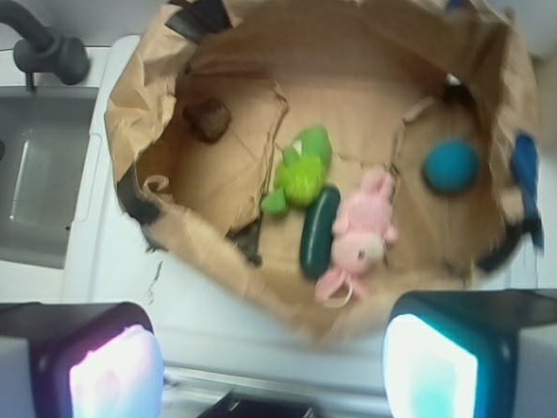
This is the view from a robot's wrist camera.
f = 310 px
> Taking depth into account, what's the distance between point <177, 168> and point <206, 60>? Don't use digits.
Ninety-nine millimetres.
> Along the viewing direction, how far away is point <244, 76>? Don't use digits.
Two hundred eighty-three millimetres.
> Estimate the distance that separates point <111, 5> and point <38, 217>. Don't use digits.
Two hundred forty-nine millimetres.
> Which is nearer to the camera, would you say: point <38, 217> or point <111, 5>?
Point <111, 5>.
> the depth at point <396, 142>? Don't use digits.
Two hundred sixty-nine millimetres.
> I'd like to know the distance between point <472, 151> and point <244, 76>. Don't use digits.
Two hundred one millimetres.
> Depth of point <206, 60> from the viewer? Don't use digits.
Two hundred seventy-one millimetres.
